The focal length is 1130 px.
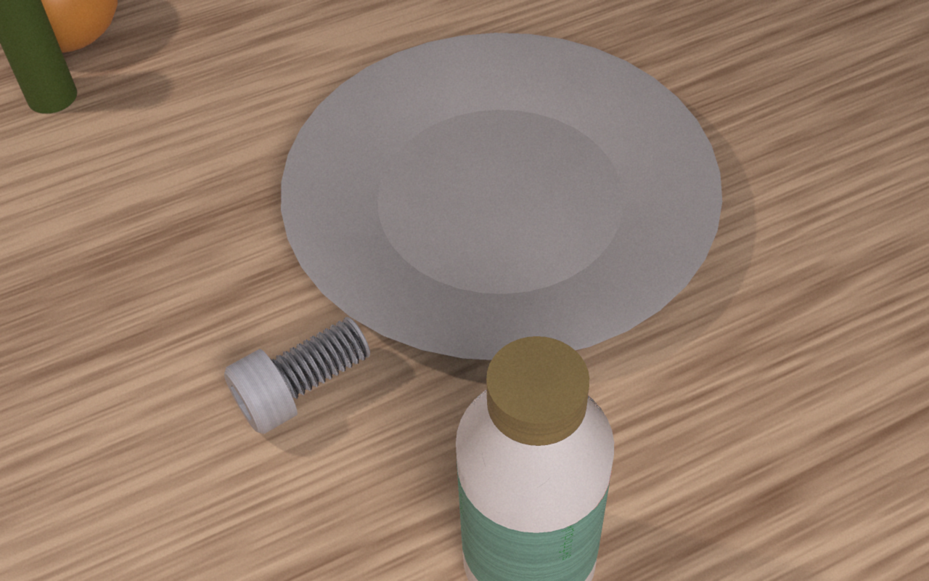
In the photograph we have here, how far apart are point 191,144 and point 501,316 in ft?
0.63

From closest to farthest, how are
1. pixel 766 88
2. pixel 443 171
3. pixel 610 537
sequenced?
1. pixel 610 537
2. pixel 443 171
3. pixel 766 88

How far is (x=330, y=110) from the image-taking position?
553mm

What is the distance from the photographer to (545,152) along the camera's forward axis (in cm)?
54.8

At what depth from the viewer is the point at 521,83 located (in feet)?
1.87

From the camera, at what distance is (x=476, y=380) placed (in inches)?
18.68

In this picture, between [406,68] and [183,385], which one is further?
[406,68]

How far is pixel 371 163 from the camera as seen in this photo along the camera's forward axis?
21.37 inches

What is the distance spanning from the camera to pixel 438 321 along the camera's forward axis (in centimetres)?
47.8

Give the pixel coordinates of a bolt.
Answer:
[292,373]

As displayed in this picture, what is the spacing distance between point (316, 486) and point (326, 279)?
9.3 centimetres

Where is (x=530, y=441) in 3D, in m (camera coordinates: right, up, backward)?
(0.019, -0.044, -0.329)

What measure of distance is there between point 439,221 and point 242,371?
12.7cm

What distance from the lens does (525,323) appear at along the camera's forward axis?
1.565 ft

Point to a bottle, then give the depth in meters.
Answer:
[533, 468], 0.336 meters

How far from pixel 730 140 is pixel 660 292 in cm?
11.6

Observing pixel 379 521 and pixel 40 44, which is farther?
pixel 40 44

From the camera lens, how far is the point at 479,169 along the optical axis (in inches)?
21.35

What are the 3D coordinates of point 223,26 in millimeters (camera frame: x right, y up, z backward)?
(-132, 144, -617)
